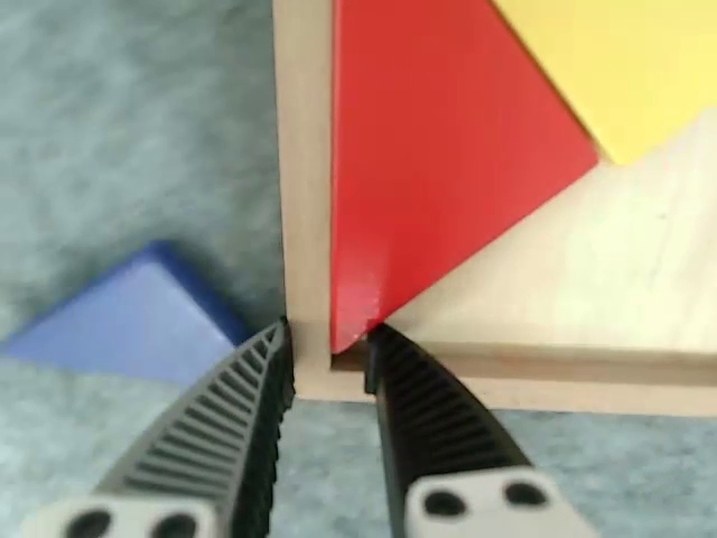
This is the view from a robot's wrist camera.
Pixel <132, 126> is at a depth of 9.7 centimetres.
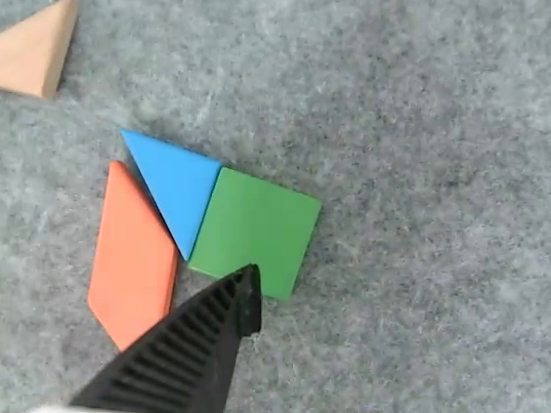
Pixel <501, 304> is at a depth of 15.7 centimetres.
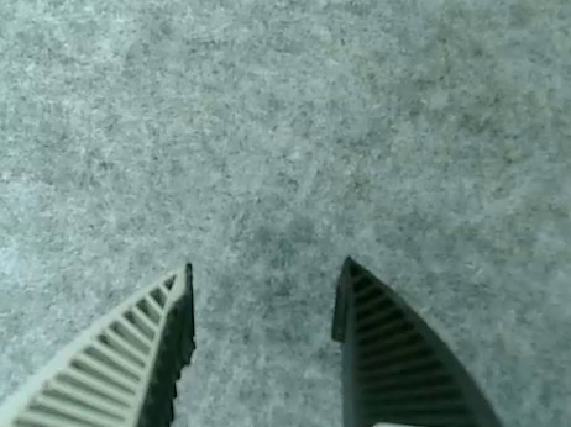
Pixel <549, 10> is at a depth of 17.6 centimetres.
